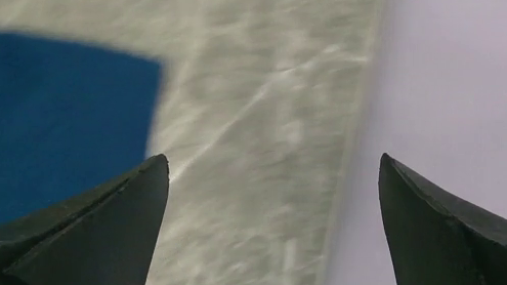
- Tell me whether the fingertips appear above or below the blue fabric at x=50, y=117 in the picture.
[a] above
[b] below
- [b]
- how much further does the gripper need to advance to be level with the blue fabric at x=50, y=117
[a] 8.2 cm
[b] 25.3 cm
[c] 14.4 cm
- [a]
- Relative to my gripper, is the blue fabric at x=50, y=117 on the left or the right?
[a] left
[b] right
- [a]
